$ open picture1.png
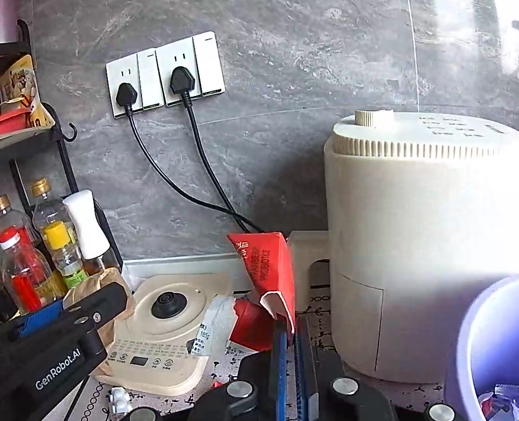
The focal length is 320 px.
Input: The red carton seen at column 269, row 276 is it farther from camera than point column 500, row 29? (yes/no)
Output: No
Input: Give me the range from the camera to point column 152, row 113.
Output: About 0.431 meters
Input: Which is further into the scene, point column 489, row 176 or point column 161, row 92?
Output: Point column 161, row 92
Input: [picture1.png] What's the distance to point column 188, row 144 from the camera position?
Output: About 0.444 meters
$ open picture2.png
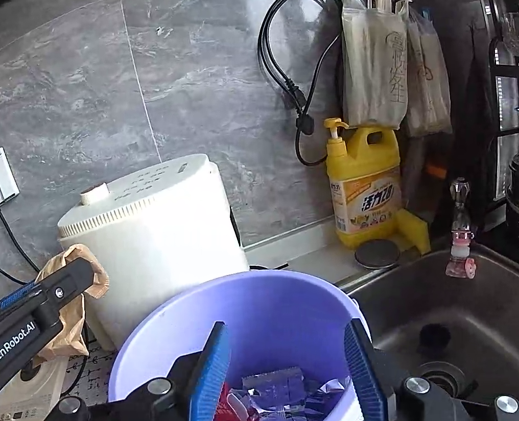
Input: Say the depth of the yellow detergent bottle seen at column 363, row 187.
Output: About 0.527 meters
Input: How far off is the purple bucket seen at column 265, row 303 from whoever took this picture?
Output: About 0.286 meters
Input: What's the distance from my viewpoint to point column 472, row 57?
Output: About 0.447 meters
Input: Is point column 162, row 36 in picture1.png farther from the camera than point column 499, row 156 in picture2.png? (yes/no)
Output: No
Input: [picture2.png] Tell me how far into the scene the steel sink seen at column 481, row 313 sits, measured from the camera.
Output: About 0.450 meters
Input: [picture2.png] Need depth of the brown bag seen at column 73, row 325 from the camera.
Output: About 0.154 meters
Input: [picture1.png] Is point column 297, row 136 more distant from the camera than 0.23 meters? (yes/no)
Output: Yes
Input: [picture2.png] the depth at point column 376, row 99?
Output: About 0.488 meters
